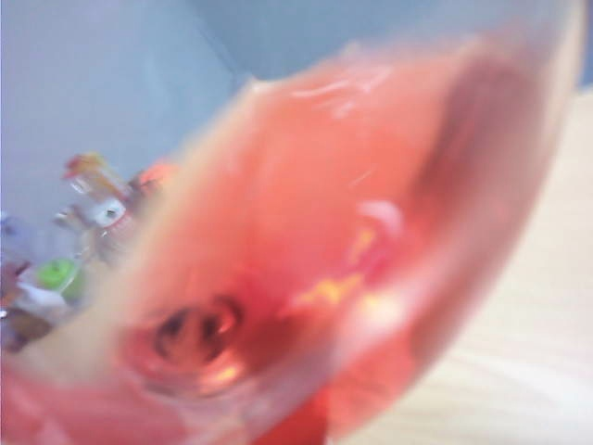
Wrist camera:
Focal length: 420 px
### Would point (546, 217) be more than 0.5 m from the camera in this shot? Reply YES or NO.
NO

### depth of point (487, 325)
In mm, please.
321

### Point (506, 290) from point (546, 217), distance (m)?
0.088

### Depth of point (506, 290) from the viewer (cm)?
33.7

